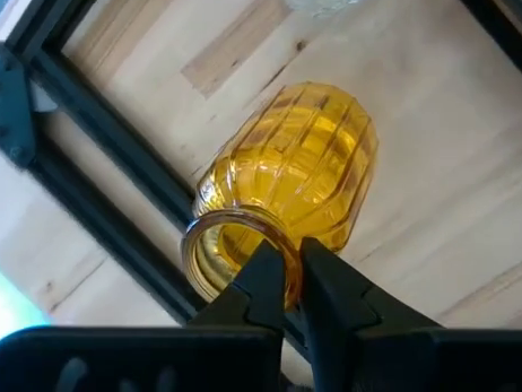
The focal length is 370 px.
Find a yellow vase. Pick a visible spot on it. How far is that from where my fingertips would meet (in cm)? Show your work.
Where the fingertips would meet: pixel (295, 255), depth ≈ 11.0 cm
Yellow vase: pixel (287, 177), depth ≈ 11.4 cm
Ahead = object depth − fingertip depth = 11.4 − 11.0 = 0.4 cm
Right of the fingertips ≈ -0.2 cm
Down from the fingertips ≈ -2.3 cm
Total distance = √(ahead² + right² + down²) = √(0.4² + (-0.2)² + (-2.3)²) = 2.3 cm
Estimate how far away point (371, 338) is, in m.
0.05
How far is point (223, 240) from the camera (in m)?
0.11
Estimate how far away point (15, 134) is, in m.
0.24
